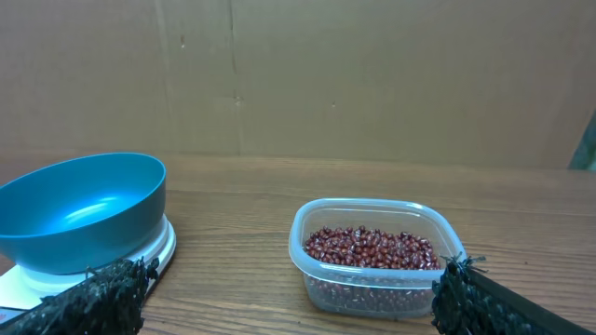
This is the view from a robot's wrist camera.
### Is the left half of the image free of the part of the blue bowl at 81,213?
no

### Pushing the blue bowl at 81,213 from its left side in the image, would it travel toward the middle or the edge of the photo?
the middle

